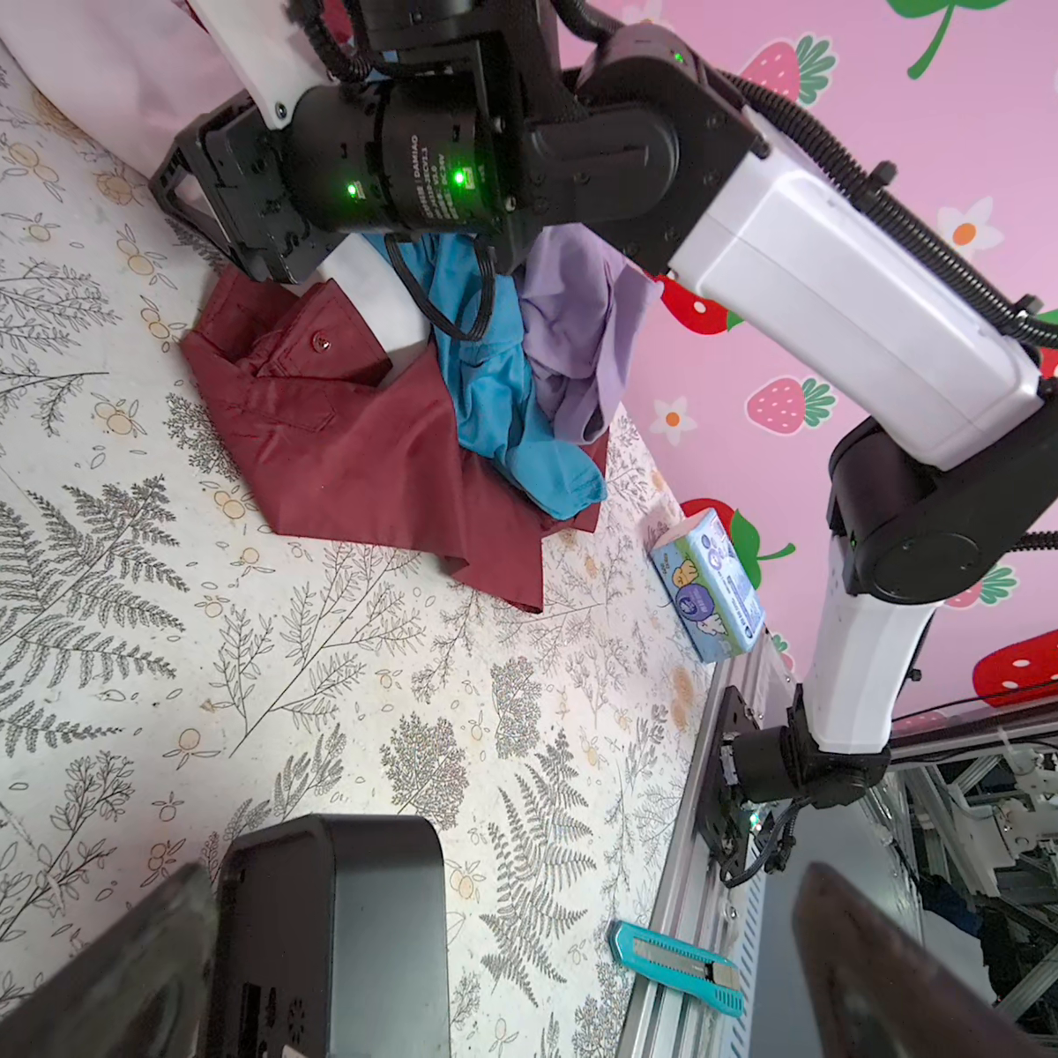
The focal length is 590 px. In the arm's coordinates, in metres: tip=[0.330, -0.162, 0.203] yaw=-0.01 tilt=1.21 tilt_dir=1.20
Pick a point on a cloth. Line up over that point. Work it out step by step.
Cloth: at (349, 457)
Spot straight below the gripper: (133, 944)
Error right in the image ≈ 0.031 m
Error up in the image ≈ 0.216 m
Image right, in the arm's axes = (cos(yaw), sin(yaw)) = (cos(-0.01), sin(-0.01)) = (1.000, -0.010)
Image up, in the arm's axes = (-sin(yaw), cos(yaw)) = (0.010, 1.000)
Move = error right × image right + error up × image up = 0.031 × (1.000, -0.010) + 0.216 × (0.010, 1.000) = (0.033, 0.216) m
New position = tip + move = (0.330, -0.162) + (0.033, 0.216) = (0.363, 0.054) m
Distance to move = √(0.033² + 0.216²) = 0.219 m
Already lined up (within 0.02 m)? 0.219 ≥ 0.02, so no
